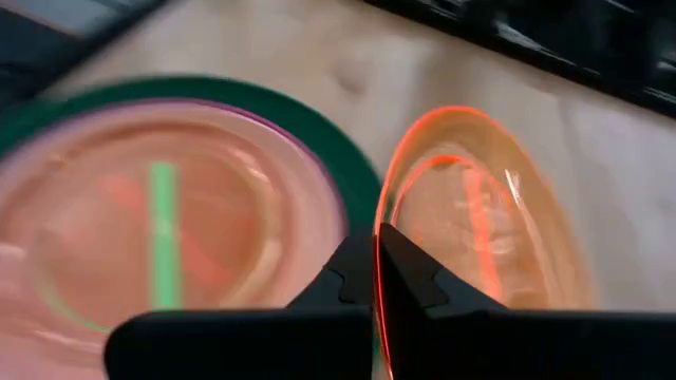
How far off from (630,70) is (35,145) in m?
0.654

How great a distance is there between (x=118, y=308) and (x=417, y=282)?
0.535ft

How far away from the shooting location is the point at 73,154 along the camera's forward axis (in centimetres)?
19.4

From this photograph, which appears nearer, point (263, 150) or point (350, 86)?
point (263, 150)

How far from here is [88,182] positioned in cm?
19.0

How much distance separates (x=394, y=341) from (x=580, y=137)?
0.423 meters

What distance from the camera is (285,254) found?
0.653 ft

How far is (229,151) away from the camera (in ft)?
0.736

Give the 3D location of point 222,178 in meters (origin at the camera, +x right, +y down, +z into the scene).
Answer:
(-0.072, -0.005, 0.218)

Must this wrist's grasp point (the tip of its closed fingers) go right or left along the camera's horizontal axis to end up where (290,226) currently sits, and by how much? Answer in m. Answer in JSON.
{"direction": "left", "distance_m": 0.038}

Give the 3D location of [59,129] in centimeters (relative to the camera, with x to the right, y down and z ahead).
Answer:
(-16.3, -3.4, 20.0)

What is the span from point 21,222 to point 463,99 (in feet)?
1.257

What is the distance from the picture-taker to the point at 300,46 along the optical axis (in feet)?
1.213

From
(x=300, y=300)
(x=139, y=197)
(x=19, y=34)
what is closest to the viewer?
(x=300, y=300)

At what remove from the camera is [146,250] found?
0.185 meters

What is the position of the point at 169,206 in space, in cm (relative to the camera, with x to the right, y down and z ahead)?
(-9.8, 1.1, 20.1)

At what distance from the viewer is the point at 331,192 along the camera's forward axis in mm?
219

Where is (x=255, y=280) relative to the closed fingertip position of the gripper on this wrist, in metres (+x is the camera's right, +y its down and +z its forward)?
(-0.056, 0.033, 0.082)

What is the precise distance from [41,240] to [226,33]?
0.264 metres

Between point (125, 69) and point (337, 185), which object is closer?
point (337, 185)

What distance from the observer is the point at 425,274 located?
7.3 centimetres

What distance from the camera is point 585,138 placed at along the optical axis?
39.5 cm

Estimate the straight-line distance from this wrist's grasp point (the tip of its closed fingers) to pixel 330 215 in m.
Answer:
0.100

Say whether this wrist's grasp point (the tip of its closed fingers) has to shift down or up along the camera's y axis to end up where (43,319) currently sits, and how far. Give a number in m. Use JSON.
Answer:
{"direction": "down", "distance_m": 0.042}

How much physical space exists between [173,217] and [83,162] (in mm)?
59

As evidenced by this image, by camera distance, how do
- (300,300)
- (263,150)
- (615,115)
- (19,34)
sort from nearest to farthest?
(300,300)
(263,150)
(19,34)
(615,115)
